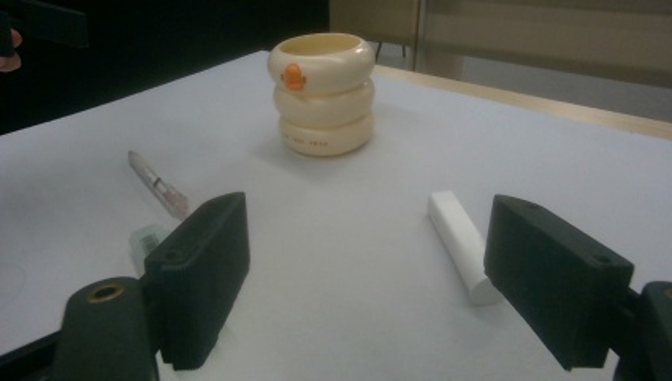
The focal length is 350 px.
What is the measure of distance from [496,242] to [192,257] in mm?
73

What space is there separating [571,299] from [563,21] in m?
1.610

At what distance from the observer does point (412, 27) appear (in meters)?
1.621

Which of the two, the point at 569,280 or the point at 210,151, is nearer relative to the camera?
the point at 569,280

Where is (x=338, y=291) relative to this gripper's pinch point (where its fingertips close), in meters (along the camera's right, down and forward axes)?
(-0.007, 0.058, 0.109)

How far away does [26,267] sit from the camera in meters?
0.254

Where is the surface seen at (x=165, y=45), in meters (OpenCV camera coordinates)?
(-0.439, -0.376, 0.886)

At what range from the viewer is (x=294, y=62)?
0.968ft

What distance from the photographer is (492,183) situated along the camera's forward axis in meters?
0.302

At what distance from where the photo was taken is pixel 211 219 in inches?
3.23

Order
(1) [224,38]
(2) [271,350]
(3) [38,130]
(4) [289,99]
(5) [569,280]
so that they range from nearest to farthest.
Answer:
(5) [569,280]
(2) [271,350]
(4) [289,99]
(3) [38,130]
(1) [224,38]

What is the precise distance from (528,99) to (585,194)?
0.817 ft

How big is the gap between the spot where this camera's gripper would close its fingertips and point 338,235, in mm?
151

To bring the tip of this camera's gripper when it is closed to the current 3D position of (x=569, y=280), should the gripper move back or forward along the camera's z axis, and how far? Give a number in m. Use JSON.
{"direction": "back", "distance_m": 0.048}

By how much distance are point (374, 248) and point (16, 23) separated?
0.304 m

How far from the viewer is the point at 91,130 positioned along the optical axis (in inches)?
16.81

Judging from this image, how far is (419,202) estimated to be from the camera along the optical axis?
0.287m

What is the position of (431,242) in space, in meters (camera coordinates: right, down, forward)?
(0.070, 0.037, 0.251)

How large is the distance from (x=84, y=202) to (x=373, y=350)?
0.950 ft

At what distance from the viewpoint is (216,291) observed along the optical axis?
77 millimetres

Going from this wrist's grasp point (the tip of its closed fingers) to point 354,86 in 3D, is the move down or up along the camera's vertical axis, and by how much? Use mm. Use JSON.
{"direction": "up", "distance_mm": 101}

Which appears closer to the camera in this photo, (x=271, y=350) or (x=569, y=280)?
(x=569, y=280)

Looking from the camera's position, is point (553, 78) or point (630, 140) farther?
point (553, 78)

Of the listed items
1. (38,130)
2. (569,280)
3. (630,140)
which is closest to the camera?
(569,280)

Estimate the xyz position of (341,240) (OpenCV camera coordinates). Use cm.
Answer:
(0.5, 3.7, 25.7)

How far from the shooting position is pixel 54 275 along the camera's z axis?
0.806ft

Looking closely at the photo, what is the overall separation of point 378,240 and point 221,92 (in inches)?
14.52
